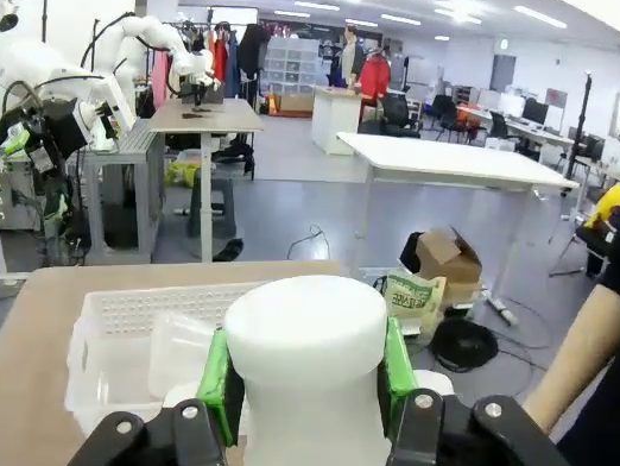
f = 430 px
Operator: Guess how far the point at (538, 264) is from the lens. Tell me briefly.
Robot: Looks like 3.13 m.
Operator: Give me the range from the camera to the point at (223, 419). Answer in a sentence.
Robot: The point at (223, 419) sits about 0.11 m away.
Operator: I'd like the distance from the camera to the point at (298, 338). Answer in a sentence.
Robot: The depth is 0.12 m.
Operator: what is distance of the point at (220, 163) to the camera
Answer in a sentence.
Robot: It's roughly 3.97 m from the lens.
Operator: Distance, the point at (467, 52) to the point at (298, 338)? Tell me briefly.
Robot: Best guess: 7.26 m.
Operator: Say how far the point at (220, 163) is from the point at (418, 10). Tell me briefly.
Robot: roughly 4.21 m
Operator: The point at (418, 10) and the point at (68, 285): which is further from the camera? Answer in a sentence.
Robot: The point at (418, 10) sits farther back.
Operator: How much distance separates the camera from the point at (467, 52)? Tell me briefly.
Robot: Maybe 6.24 m.
